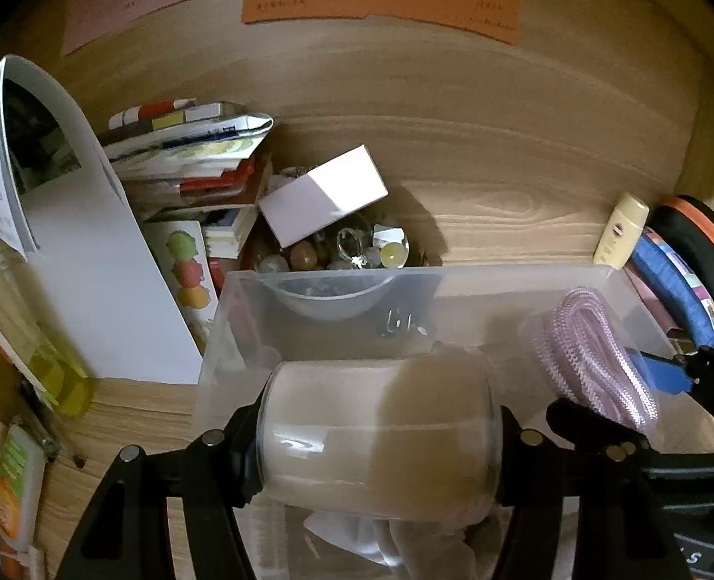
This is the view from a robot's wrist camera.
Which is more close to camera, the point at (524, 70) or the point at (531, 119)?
The point at (524, 70)
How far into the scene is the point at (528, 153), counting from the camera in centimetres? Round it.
~23 centimetres
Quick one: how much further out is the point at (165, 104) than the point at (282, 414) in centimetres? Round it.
~8 centimetres
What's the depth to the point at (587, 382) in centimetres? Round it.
~13 centimetres
